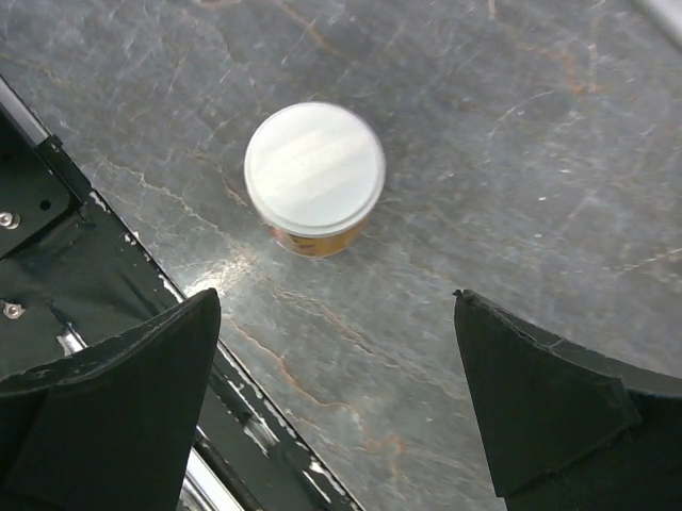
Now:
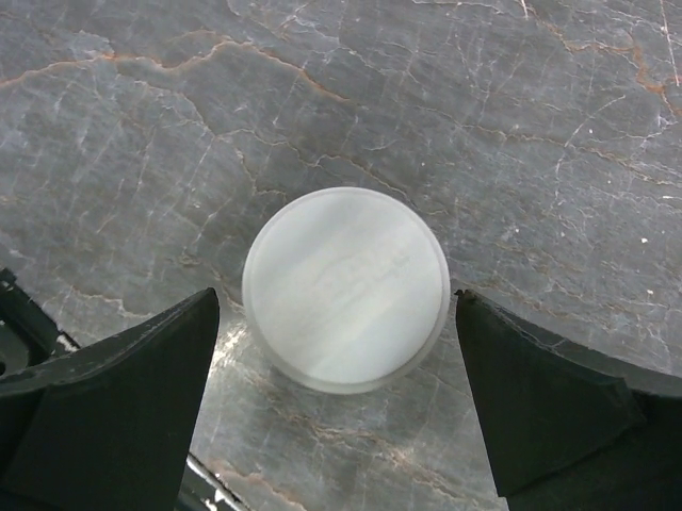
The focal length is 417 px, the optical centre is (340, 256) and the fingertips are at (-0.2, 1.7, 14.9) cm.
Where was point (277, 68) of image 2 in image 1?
[292, 20]
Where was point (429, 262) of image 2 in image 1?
[371, 161]
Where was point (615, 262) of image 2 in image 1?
[517, 210]
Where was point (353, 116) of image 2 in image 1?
[344, 68]
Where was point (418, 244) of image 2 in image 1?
[365, 148]
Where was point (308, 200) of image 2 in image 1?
[297, 107]
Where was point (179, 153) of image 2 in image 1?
[204, 71]
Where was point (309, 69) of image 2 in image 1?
[317, 26]
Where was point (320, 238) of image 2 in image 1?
[301, 133]
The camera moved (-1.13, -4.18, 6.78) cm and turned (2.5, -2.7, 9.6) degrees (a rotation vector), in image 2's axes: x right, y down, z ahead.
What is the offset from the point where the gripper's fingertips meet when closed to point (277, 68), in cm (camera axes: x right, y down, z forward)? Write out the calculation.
Same point in image 1: (292, 20)
Lens distortion: small, but there's too little parallax to triangulate reliably
Depth ≈ 22.9 cm
Right of the camera = (x - centre x) · depth / focal length = (277 - 340) · 22.9 / 417 = -3.5 cm
Down from the camera = (y - centre y) · depth / focal length = (68 - 256) · 22.9 / 417 = -10.3 cm
Offset = (right, down, depth) - fingertips = (-3.5, -10.3, 22.9) - (-0.2, 1.7, 14.9) = (-3.3, -12.0, 8.0) cm
If I closed now, would that point be between the fingertips? no
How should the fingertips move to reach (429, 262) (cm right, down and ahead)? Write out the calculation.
Same point in image 1: (371, 161)
Lens distortion: small
Without the rotation = (371, 161) rotated by (-2.5, 2.7, -9.6) degrees = (376, 174)
Disparity in y = 174 - 262 = -88 px
Pixels from centre = 174 - 256 = -82 px
Depth = (focal length · move down - pixels from centre · move ahead) / disparity = (417 · (-4.18) - (-82) · 6.78) / (-88) = (-1743.06 - (-555.96)) / (-88) = -1187.1 / (-88) = 13.5 cm
Right of the camera = (x - centre x) · depth / focal length = (429 - 340) · 13.5 / 417 = 2.9 cm
Down from the camera = (y - centre y) · depth / focal length = (262 - 256) · 13.5 / 417 = 0.2 cm
Offset = (right, down, depth) - fingertips = (2.9, 0.2, 13.5) - (-0.2, 1.7, 14.9) = (3.1, -1.5, -1.4) cm
If I closed now, would that point be between the fingertips? no
